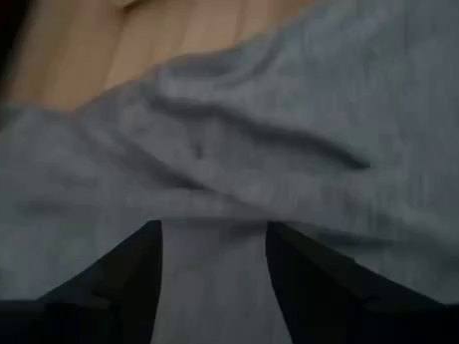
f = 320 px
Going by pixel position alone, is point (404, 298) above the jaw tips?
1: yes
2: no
2: no
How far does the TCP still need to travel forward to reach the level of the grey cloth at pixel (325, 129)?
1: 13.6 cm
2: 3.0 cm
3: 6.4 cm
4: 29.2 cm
3: 6.4 cm
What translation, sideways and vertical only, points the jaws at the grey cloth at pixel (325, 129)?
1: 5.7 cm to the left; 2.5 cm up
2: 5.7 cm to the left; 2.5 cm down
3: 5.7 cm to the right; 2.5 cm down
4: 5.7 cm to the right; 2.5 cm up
4: 5.7 cm to the right; 2.5 cm up
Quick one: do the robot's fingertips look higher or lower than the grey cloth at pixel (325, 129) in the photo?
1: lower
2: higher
1: lower
